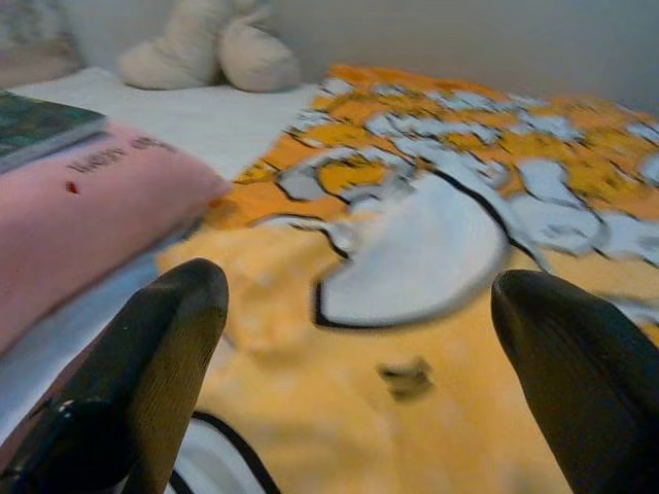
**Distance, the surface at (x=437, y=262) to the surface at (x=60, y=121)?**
0.31 m

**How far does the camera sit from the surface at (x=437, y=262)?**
0.21 m or so.

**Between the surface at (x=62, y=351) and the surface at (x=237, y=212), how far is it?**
Roughly 0.21 m.

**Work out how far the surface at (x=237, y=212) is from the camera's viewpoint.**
The surface at (x=237, y=212) sits about 0.45 m away.

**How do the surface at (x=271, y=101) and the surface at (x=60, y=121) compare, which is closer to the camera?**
That would be the surface at (x=60, y=121).

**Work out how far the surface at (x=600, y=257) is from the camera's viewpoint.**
It's about 0.38 m away.

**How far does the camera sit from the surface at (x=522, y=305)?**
0.09 m from the camera.

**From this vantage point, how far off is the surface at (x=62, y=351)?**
About 0.29 m.

